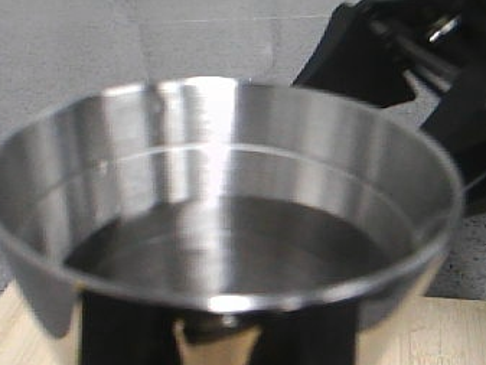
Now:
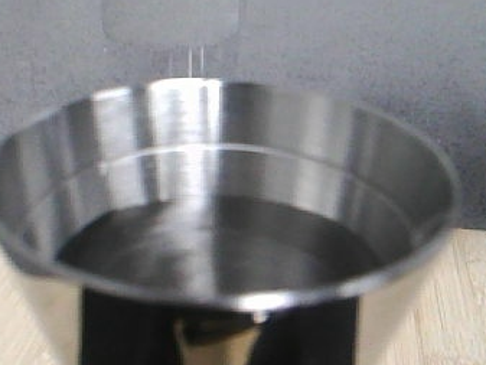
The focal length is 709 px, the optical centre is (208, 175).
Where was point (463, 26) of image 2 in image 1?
hidden
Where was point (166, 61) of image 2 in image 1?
hidden
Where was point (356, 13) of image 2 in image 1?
hidden
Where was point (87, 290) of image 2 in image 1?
on the gripper
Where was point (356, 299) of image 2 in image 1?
on the gripper
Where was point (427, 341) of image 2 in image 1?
out of view
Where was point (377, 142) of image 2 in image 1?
moved
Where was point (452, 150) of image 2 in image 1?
hidden
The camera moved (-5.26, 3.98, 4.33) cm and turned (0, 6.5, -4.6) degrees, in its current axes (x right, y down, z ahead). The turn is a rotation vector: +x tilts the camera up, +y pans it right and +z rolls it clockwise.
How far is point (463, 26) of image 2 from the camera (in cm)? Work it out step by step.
Same point in image 1: hidden, so can't triangulate
Estimated depth ~ 58.2 cm
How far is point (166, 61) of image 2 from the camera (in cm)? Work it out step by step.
Same point in image 1: hidden, so can't triangulate
Estimated depth ~ 49.8 cm
